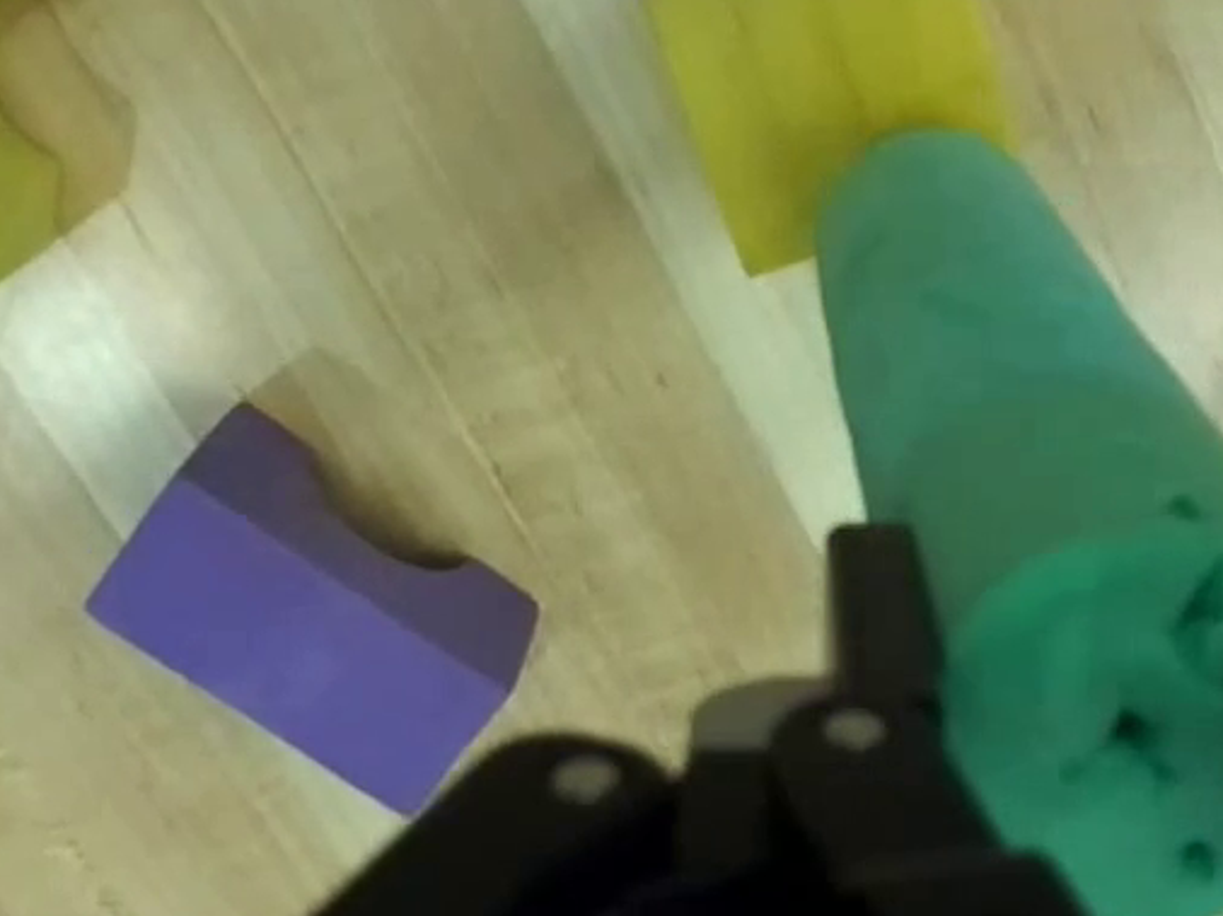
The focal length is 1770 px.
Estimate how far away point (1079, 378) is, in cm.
16.9
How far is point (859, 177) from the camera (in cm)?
26.7
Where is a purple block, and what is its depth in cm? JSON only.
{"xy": [363, 646], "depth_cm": 33.9}
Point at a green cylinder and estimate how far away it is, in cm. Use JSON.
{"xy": [1158, 658], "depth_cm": 14.2}
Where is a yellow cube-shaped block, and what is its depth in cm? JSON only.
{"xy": [825, 42], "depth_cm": 28.2}
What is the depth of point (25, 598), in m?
0.382
